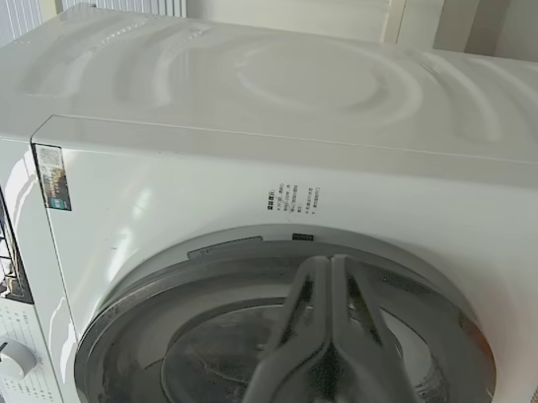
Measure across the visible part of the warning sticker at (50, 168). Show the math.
Actual size ~ 6.2 cm
Edge pixels: (46, 144), (58, 208)
Size in pixels = sqrt((58 - 46)**2 + (208 - 144)**2) = 65 px
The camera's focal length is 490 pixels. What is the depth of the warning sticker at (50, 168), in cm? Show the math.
Distance = focal length * actual size / size in pixels = 490 * 6.2 / 65 = 46.7 cm
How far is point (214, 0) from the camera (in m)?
1.33
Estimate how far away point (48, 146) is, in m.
0.43
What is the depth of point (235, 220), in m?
0.47
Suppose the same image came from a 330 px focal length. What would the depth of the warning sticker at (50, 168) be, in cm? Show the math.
Distance = focal length * actual size / size in pixels = 330 * 6.2 / 65 = 31.5 cm
